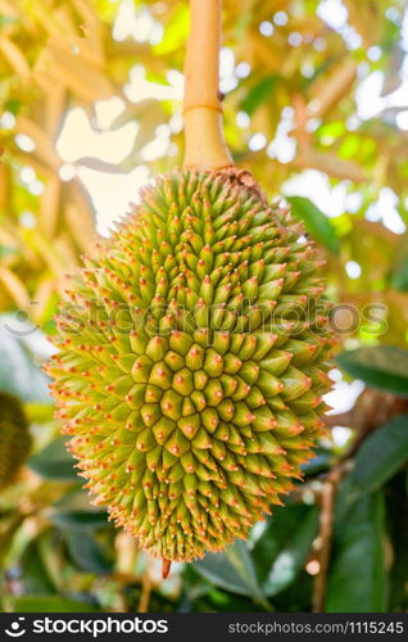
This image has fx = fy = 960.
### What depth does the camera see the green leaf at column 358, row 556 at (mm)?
679 millimetres.

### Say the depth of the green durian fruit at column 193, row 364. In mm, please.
504 millimetres.

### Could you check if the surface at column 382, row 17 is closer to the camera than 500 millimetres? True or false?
False.

